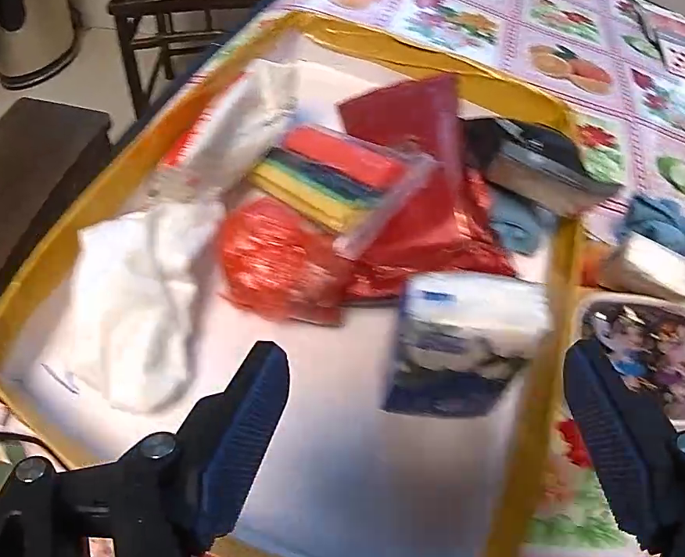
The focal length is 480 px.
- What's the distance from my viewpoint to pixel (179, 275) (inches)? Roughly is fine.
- 8 in
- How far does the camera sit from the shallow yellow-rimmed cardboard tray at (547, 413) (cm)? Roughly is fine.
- 18 cm
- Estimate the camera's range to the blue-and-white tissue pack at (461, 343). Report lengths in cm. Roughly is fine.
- 16 cm
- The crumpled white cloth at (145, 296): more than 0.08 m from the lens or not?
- yep
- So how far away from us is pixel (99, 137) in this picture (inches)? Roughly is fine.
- 28 in
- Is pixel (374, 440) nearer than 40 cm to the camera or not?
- yep
